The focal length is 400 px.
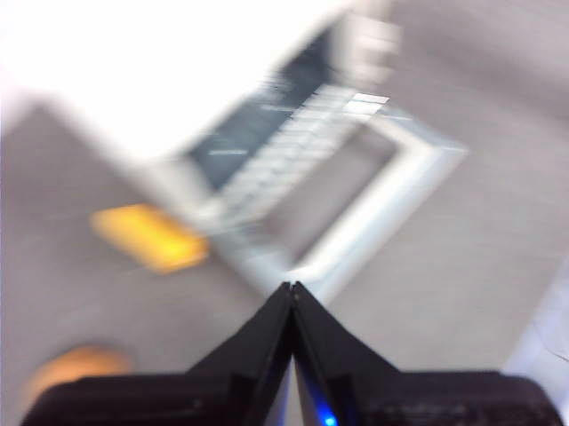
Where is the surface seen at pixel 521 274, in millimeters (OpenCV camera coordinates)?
(272, 72, 479)

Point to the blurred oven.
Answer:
[293,151]

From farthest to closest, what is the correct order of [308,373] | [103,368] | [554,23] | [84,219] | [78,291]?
[554,23], [84,219], [78,291], [103,368], [308,373]

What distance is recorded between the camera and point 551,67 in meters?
0.587

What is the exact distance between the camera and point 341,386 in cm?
6.0

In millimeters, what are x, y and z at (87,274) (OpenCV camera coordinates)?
(-270, 82, 539)

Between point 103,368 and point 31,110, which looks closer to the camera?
point 103,368

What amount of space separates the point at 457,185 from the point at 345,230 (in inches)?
6.66

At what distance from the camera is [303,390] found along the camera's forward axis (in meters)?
0.105

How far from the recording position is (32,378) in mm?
493

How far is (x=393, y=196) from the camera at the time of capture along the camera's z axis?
51.1 cm

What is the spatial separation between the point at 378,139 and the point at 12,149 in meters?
0.566

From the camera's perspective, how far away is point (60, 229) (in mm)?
572

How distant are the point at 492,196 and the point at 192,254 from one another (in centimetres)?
38.9

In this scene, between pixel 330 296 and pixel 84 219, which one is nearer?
pixel 330 296

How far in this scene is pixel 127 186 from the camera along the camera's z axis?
58.7 centimetres

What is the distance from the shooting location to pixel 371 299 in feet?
1.596

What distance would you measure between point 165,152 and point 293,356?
294 mm
